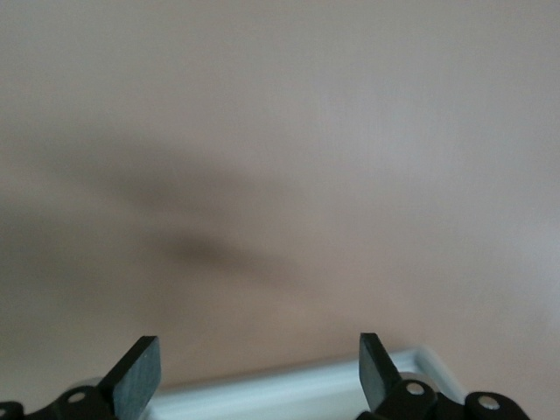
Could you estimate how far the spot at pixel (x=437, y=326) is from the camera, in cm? About 32.1 cm.
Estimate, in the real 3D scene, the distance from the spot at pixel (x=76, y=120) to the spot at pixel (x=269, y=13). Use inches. About 6.8 in.
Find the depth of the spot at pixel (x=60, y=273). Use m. About 0.298 m.
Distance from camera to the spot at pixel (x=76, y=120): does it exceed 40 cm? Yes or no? No.
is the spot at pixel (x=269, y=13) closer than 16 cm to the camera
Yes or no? No.
